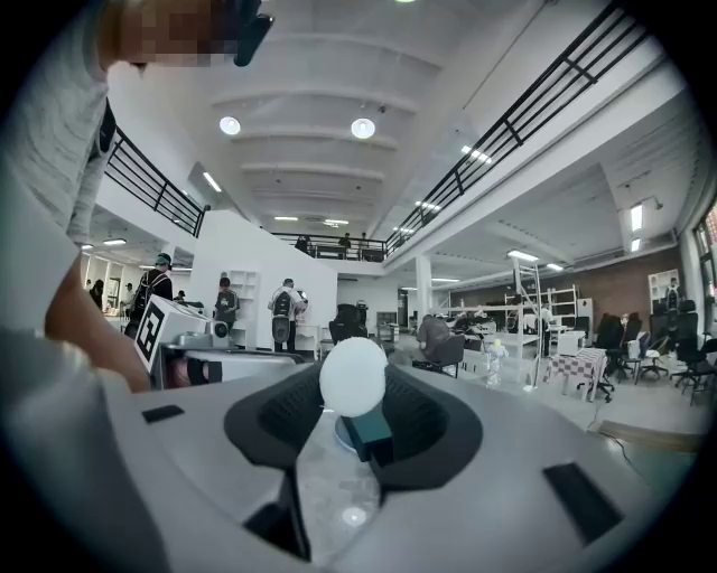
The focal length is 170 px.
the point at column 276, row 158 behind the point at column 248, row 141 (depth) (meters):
0.9
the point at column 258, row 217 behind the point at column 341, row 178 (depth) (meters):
1.4
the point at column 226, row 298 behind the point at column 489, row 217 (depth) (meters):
1.2
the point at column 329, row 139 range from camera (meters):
4.3
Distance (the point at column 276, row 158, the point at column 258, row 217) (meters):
3.4
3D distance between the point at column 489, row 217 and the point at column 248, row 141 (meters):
6.9
